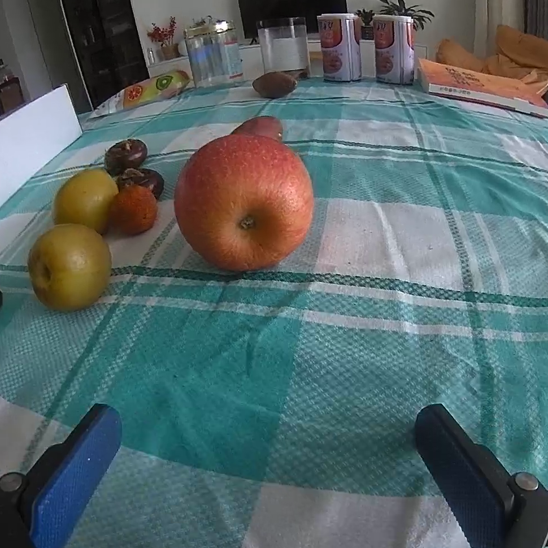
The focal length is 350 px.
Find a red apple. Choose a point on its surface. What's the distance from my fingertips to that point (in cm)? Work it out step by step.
Where the fingertips would meet: at (269, 401), depth ≈ 12.9 cm
Red apple: at (242, 203), depth ≈ 13.7 cm
Ahead = object depth − fingertip depth = 13.7 − 12.9 = 0.8 cm
Right of the fingertips ≈ -1.1 cm
Down from the fingertips ≈ -7.8 cm
Straight-line distance = √(ahead² + right² + down²) = √(0.8² + (-1.1)² + (-7.8)²) = 7.9 cm
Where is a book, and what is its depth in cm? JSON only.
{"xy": [481, 87], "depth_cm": 35.9}
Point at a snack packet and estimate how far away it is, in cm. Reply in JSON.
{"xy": [147, 90], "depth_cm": 51.0}
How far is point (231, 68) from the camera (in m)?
0.489
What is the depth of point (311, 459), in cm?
10.8
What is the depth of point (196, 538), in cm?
9.2
